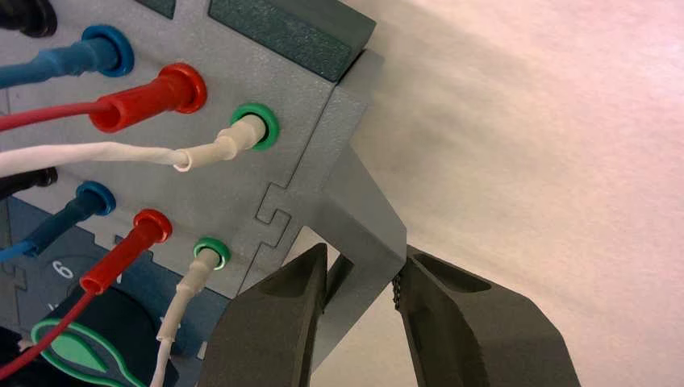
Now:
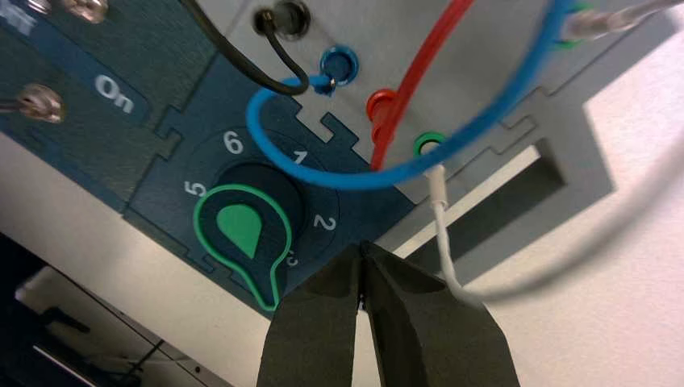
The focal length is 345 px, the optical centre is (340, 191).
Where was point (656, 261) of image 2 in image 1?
[569, 102]
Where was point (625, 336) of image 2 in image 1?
[586, 227]
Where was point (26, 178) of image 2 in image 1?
out of view
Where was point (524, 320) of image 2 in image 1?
[444, 238]
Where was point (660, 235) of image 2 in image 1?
[551, 60]
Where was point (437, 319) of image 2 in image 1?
on the gripper
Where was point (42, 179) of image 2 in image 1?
out of view
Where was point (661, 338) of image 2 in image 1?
[638, 216]
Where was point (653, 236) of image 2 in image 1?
[544, 66]
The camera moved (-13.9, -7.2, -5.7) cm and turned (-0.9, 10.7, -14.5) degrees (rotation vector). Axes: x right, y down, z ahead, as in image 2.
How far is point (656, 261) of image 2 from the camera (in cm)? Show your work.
Same point in image 1: (569, 102)
Lens distortion: small
Without the rotation = (569, 102) rotated by (0.9, -10.7, 14.5) degrees = (500, 152)
Parallax in x = 500 − 656 = -156 px
Pixels from centre = 500 − 340 = 160 px
Depth = (focal length × move right − pixels from centre × move ahead) / parallax = (345 × (-13.9) − 160 × (-5.7)) / (-156) = (-4795.5 − (-912)) / (-156) = -3883.5 / (-156) = 24.9 cm
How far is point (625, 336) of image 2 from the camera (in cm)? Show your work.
Same point in image 1: (586, 227)
Lens distortion: small
Without the rotation = (586, 227) rotated by (0.9, -10.7, 14.5) degrees = (486, 265)
Parallax in x = 486 − 625 = -139 px
Pixels from centre = 486 − 340 = 146 px
Depth = (focal length × move right − pixels from centre × move ahead) / parallax = (345 × (-13.9) − 146 × (-5.7)) / (-139) = (-4795.5 − (-832.2)) / (-139) = -3963.3 / (-139) = 28.5 cm
